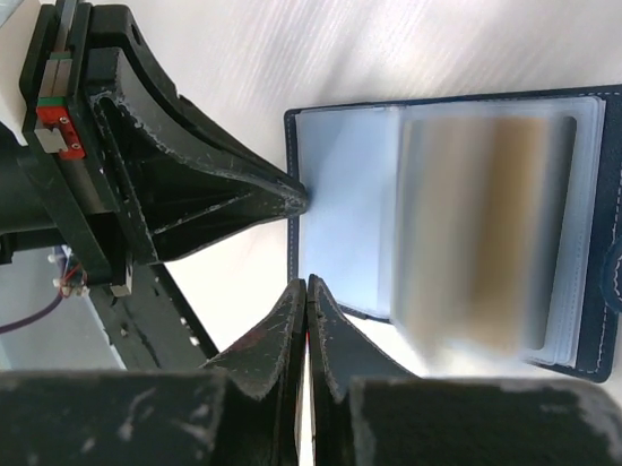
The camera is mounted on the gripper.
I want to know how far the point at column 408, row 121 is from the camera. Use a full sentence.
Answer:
The range from the camera to the point at column 408, row 121 is 18.5 cm.
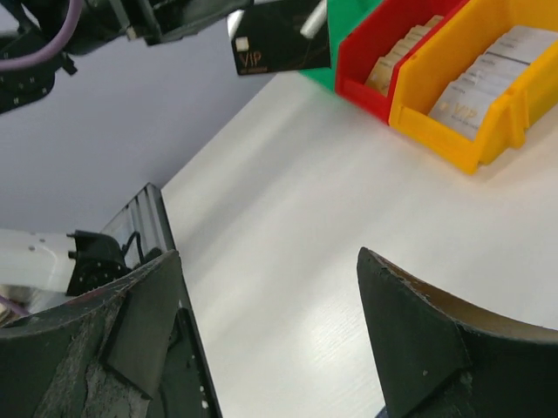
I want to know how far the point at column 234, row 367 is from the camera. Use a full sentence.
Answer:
The range from the camera to the point at column 234, row 367 is 39.4 cm.
